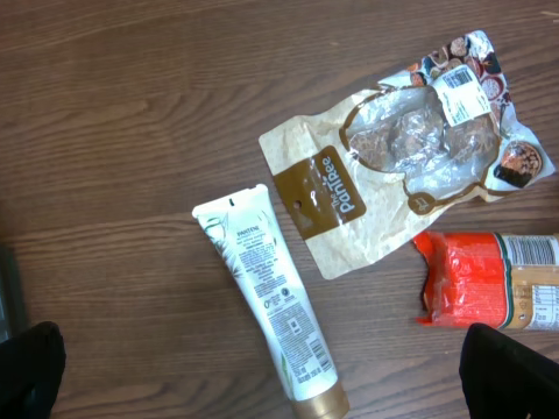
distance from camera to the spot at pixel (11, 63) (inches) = 15.7
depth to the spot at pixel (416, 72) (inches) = 14.1
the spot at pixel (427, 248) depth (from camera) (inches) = 14.1
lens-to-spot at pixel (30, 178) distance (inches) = 15.1
